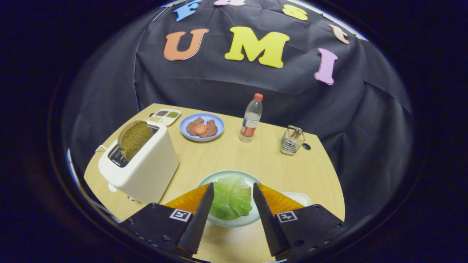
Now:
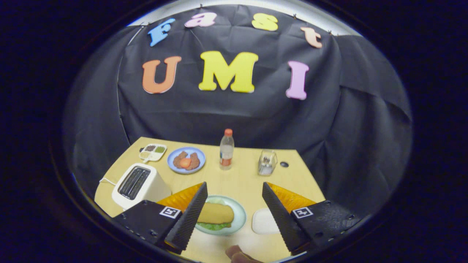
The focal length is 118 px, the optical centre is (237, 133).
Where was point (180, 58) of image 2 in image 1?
[207, 30]
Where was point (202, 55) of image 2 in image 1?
[231, 29]
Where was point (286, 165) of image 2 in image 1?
[308, 148]
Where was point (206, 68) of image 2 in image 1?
[235, 40]
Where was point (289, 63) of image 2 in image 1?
[319, 49]
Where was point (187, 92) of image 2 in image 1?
[211, 61]
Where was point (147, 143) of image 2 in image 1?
[159, 108]
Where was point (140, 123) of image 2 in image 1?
[155, 89]
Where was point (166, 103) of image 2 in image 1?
[187, 70]
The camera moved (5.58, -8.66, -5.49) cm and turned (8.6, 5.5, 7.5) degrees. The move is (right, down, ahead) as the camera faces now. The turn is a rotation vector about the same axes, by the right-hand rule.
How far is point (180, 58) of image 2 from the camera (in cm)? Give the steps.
Same point in image 1: (207, 30)
Lens distortion: too large to triangulate
Depth by eye ≈ 53.5 cm
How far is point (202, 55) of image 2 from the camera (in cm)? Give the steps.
Same point in image 1: (231, 29)
Lens distortion: too large to triangulate
Depth by eye ≈ 55.3 cm
